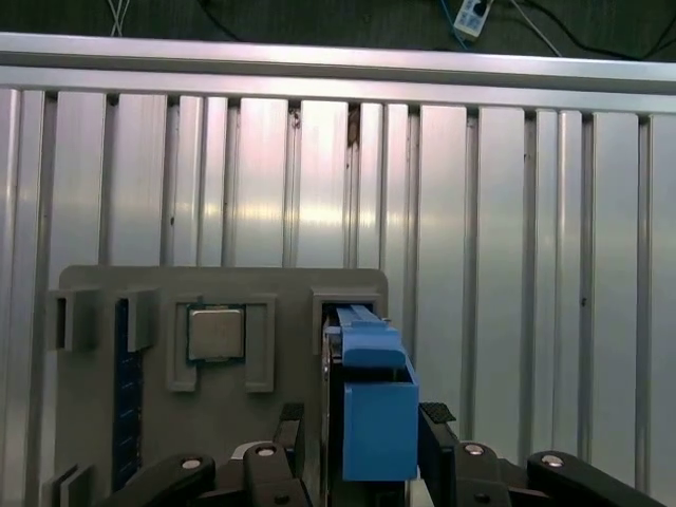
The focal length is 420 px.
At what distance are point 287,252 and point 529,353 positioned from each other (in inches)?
6.89

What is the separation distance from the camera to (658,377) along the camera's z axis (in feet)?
0.917

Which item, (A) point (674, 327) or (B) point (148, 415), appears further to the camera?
(A) point (674, 327)

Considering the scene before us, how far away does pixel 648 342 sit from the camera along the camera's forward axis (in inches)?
11.04

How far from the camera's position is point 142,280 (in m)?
0.262

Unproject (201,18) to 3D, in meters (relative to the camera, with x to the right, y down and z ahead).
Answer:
(-0.363, -0.647, 1.119)

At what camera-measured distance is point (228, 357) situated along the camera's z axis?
256mm

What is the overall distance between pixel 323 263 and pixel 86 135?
178mm

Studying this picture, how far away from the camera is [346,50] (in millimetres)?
280

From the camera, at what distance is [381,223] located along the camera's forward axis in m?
0.278

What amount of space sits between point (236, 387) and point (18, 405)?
0.467 feet

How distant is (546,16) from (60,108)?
1304 millimetres

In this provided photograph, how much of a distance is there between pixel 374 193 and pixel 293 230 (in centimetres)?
5.9

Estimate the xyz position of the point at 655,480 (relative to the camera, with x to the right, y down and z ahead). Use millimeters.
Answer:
(213, 148, 277)

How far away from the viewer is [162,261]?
0.274 meters

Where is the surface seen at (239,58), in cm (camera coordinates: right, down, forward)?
(-6.4, -13.3, 27.7)

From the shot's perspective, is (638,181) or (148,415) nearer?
(148,415)

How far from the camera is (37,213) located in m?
0.272

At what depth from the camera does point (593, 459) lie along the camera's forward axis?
0.906ft

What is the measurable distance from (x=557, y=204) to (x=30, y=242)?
351 millimetres
